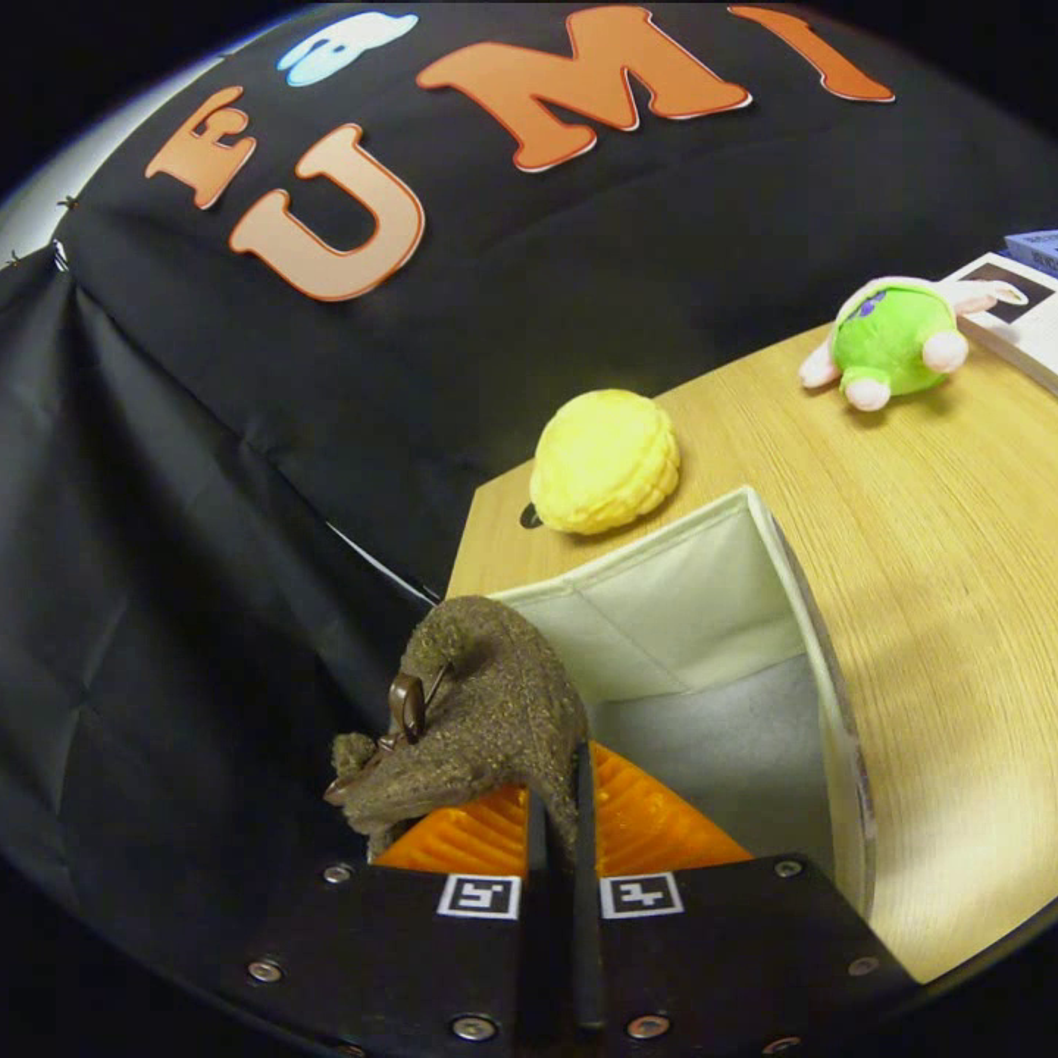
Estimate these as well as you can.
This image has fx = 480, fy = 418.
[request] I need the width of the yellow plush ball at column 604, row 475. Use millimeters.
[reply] 133 mm
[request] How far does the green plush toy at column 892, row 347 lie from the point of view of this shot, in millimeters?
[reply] 290 mm
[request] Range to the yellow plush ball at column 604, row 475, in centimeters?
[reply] 41.3 cm
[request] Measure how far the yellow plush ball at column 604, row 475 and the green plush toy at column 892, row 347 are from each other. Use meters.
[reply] 0.286 m
